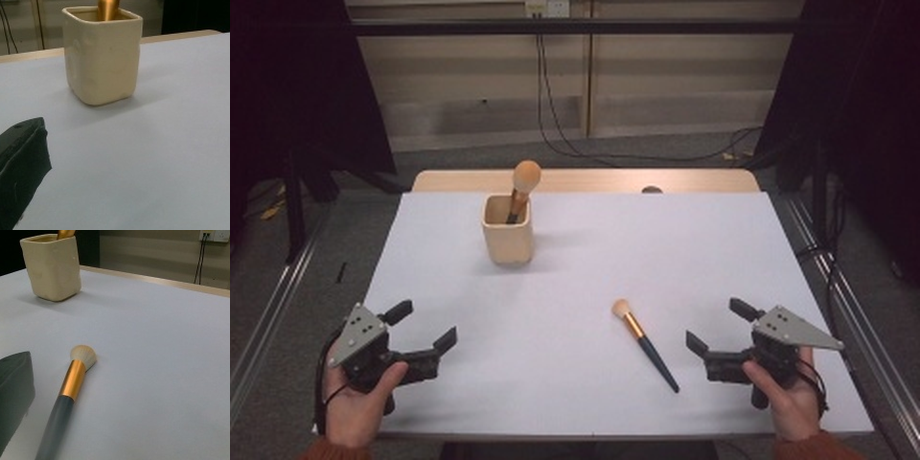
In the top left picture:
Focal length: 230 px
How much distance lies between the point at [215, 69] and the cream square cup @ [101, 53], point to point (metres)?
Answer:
0.269 metres
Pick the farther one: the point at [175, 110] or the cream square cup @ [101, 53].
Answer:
The point at [175, 110] is more distant.
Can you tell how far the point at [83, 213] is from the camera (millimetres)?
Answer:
About 182 millimetres from the camera.
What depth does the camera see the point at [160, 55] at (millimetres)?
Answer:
Approximately 472 millimetres.
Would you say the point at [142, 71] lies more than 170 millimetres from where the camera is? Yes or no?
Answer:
Yes
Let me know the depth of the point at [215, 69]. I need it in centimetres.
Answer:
Its depth is about 42.7 centimetres.
